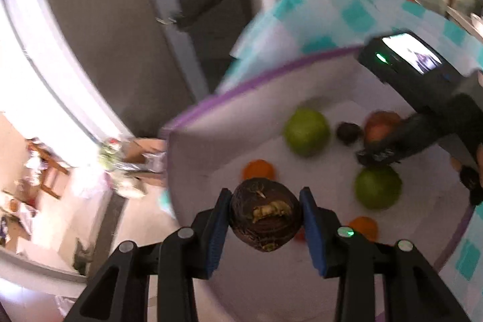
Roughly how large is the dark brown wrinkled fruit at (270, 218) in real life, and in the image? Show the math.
Real size ≈ 4.2 cm
Endpoints: (234, 191), (293, 236)
Size in pixels = sqrt((293 - 234)^2 + (236 - 191)^2) = 74 px
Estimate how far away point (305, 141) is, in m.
0.257
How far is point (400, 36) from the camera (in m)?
0.151
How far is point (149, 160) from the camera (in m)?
0.933
